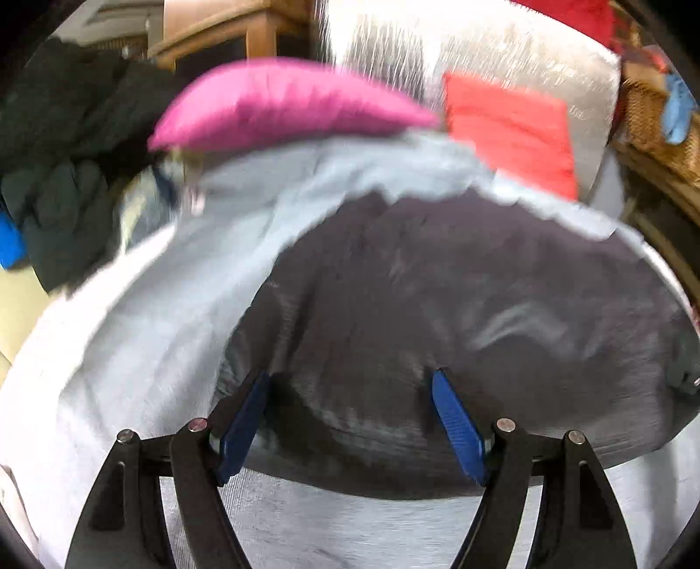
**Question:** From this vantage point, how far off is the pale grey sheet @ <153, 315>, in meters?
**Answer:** Roughly 0.208 m.

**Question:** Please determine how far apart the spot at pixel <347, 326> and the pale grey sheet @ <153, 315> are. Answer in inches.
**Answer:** Looks like 7.6 in.

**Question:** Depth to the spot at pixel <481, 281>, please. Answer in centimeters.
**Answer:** Close to 16.7 cm.

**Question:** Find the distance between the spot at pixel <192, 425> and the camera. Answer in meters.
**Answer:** Close to 0.069 m.

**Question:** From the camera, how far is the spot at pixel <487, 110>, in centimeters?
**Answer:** Approximately 49.0 cm.

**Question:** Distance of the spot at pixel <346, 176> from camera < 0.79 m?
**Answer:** yes

